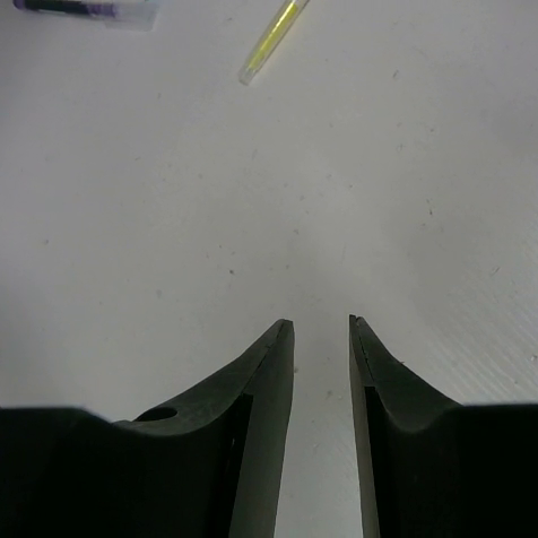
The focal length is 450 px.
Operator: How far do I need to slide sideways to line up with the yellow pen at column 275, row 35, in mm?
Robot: Left by 31 millimetres.
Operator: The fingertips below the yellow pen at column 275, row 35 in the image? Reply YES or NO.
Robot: YES.
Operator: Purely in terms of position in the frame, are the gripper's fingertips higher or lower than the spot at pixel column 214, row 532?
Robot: Higher.
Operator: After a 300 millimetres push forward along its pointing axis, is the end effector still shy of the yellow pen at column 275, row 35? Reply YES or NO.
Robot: NO.
